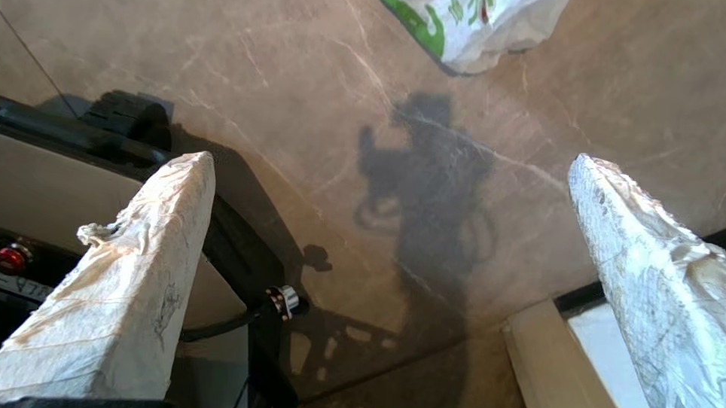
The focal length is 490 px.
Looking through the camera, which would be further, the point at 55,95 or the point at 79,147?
the point at 55,95

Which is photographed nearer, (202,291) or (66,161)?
(66,161)

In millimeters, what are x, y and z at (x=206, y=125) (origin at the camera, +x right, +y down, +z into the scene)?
(-216, -108, 662)

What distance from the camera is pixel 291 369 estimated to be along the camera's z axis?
2.635ft

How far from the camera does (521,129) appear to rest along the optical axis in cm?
64.6

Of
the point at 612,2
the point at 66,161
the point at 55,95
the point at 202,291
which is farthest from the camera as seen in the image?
the point at 55,95

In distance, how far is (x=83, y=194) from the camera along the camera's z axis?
41.8 cm

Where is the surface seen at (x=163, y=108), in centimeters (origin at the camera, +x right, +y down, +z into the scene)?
(-27.0, -12.9, 64.5)

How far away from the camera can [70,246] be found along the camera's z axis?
0.44m

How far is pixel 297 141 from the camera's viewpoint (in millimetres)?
664

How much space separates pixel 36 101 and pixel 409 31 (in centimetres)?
52.1

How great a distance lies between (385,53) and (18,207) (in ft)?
1.43

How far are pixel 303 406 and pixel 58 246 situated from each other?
1.724 ft

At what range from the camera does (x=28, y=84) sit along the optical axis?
2.140 feet

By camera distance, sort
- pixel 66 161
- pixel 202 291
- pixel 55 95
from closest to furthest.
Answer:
pixel 66 161 < pixel 202 291 < pixel 55 95

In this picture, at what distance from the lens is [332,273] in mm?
735

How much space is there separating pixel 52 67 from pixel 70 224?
1.089 feet

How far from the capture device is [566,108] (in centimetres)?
63.5

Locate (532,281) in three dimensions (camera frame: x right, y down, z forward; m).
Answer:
(0.251, 0.115, 0.728)

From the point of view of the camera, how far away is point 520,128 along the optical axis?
2.117 ft

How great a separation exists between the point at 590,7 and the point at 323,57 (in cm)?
33.5

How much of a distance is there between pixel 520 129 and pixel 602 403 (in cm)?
34.3

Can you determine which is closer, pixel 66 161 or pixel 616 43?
pixel 66 161
